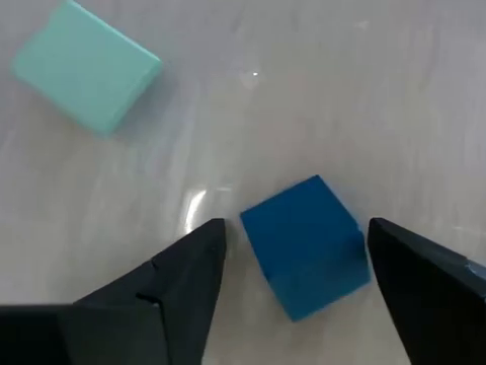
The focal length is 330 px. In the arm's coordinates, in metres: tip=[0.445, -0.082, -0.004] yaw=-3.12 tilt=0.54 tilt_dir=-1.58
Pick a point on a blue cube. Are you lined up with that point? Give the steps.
Blue cube: pixel (306, 248)
Where the gripper would land: (305, 235)
Error right in the image ≈ -0.001 m
Error up in the image ≈ -0.004 m
Image right, in the arm's axes = (cos(yaw), sin(yaw)) = (cos(-3.12), sin(-3.12)) = (-1.000, -0.022)
Image up, in the arm's axes = (-sin(yaw), cos(yaw)) = (0.022, -1.000)
Move = error right × image right + error up × image up = -0.001 × (-1.000, -0.022) + (-0.004) × (0.022, -1.000) = (0.001, 0.004) m
New position = tip + move = (0.445, -0.082) + (0.001, 0.004) = (0.446, -0.078) m
Length of the move = √(0.001² + 0.004²) = 0.004 m
Lined up (within 0.02 m)? 0.004 < 0.02, so yes
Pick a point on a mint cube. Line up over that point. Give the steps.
Mint cube: pixel (86, 65)
Where the gripper would land: (305, 235)
Error right in the image ≈ -0.067 m
Error up in the image ≈ 0.049 m
Image right, in the arm's axes = (cos(yaw), sin(yaw)) = (cos(-3.12), sin(-3.12)) = (-1.000, -0.022)
Image up, in the arm's axes = (-sin(yaw), cos(yaw)) = (0.022, -1.000)
Move = error right × image right + error up × image up = -0.067 × (-1.000, -0.022) + 0.049 × (0.022, -1.000) = (0.068, -0.048) m
New position = tip + move = (0.445, -0.082) + (0.068, -0.048) = (0.513, -0.130) m
Length of the move = √(0.068² + (-0.048)²) = 0.083 m
Lined up before the move (within 0.02 m)? 0.083 ≥ 0.02, so no
